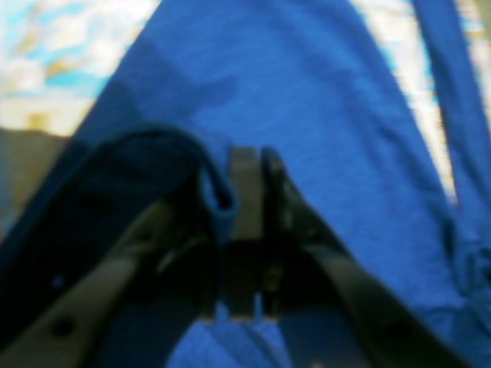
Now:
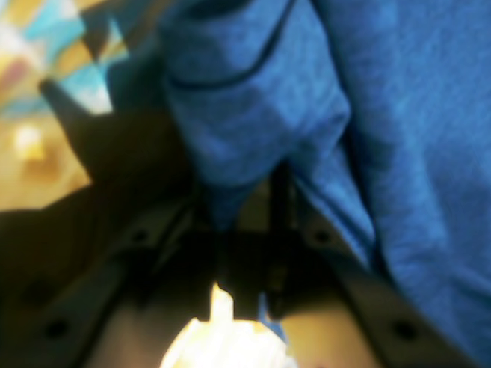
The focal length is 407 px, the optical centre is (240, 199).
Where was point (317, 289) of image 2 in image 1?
on the gripper
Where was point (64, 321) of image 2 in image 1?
on the gripper
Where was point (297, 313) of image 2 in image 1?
on the gripper
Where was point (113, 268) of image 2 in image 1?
on the gripper
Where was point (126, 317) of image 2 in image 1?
on the gripper
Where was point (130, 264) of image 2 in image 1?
on the gripper
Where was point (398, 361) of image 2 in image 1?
on the gripper
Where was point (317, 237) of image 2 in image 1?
on the gripper
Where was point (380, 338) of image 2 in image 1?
on the gripper
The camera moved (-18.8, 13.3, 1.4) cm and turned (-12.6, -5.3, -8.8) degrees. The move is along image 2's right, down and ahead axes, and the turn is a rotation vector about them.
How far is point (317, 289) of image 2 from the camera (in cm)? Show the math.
Same point in image 1: it moves with the camera, so can't triangulate
Depth ~ 8.2 cm
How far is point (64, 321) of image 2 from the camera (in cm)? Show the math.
Same point in image 1: it moves with the camera, so can't triangulate
Depth ~ 6.6 cm
